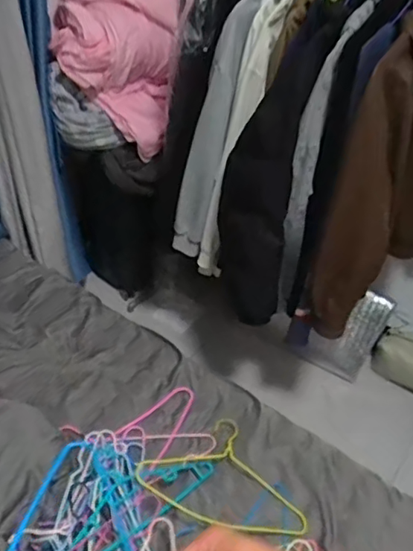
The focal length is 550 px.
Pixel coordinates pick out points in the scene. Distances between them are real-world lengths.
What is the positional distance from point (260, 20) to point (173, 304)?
1101 mm

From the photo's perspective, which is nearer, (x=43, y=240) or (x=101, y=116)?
(x=101, y=116)

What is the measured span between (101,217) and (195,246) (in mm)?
621

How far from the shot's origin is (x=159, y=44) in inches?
67.01

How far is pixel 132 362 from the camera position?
1.39 meters

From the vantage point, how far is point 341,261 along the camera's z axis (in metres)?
1.40

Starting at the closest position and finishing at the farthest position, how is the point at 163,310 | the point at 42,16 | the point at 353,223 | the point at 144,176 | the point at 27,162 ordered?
the point at 353,223 → the point at 42,16 → the point at 27,162 → the point at 144,176 → the point at 163,310

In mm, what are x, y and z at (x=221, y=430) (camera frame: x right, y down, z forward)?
(34, 358, 1259)

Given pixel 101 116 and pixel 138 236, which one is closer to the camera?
pixel 101 116

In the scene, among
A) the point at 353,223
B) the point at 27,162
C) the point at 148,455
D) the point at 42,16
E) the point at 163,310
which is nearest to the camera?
the point at 148,455

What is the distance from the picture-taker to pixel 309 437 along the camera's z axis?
4.157ft

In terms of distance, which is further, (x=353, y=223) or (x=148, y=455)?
(x=353, y=223)

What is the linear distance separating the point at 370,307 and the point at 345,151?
787mm

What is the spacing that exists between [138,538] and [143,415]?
0.29 m

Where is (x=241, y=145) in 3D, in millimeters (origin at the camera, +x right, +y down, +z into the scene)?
(86, -319, 1346)

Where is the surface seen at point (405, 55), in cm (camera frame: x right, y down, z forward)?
(44.5, -49.3, 122.8)

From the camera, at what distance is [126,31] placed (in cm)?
160.8

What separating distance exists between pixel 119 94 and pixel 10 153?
38.8 cm

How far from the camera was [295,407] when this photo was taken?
2025 mm

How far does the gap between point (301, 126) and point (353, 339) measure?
0.95 metres

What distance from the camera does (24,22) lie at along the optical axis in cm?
155.7

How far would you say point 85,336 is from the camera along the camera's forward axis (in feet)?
4.84

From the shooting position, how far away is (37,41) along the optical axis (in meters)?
1.61
